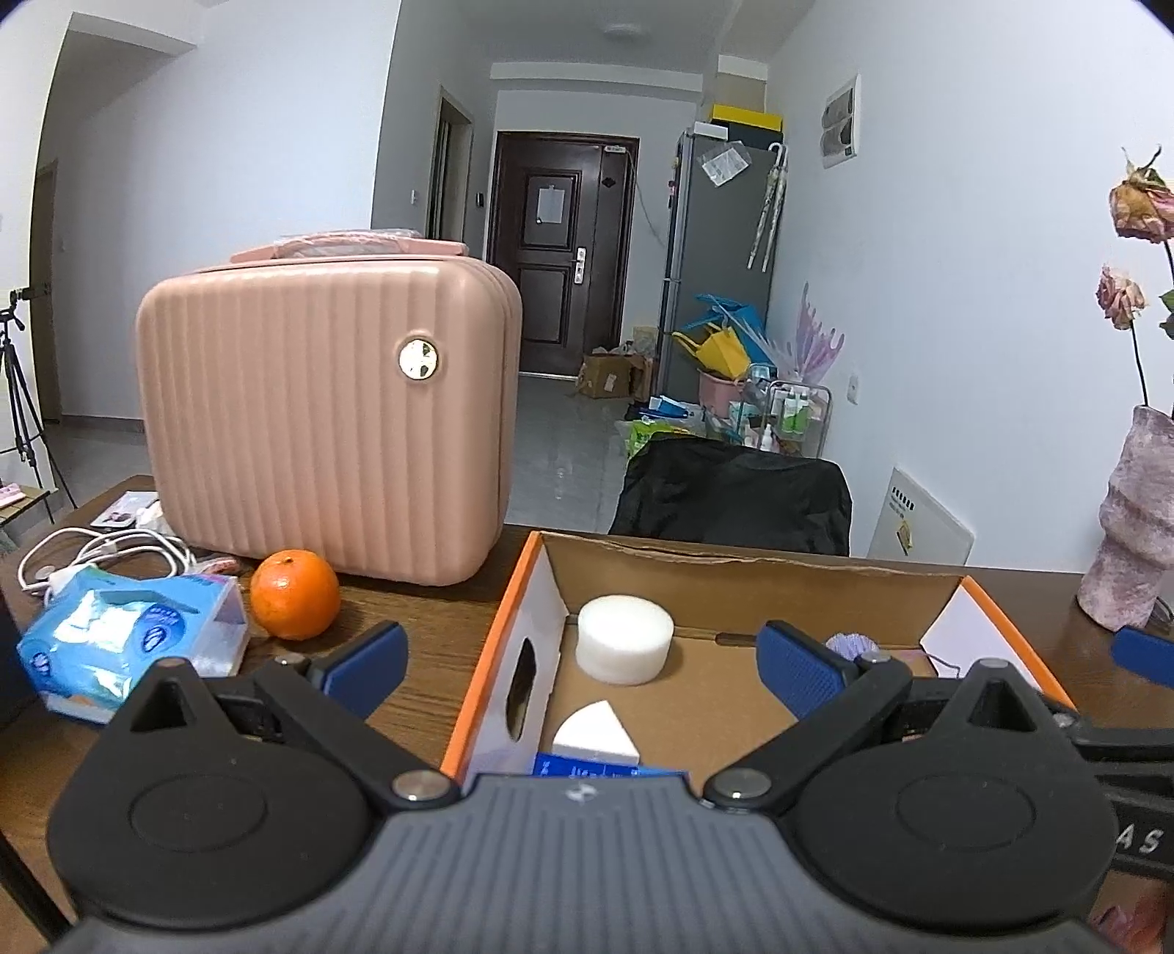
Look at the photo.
- the white round sponge near [625, 634] width estimate: 5.7 centimetres.
- camera depth of the white round sponge near [625, 634]: 32.6 centimetres.
- closer one (the orange-rimmed cardboard box near [706, 710], the blue tissue pack near [144, 621]): The blue tissue pack.
